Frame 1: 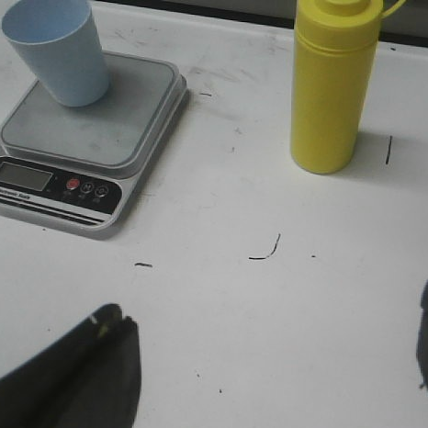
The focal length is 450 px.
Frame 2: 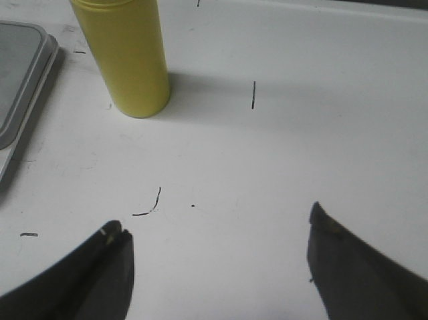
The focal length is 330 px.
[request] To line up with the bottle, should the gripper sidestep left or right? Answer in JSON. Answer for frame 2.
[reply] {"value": "left"}
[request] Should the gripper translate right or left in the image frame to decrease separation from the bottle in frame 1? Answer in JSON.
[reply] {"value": "right"}
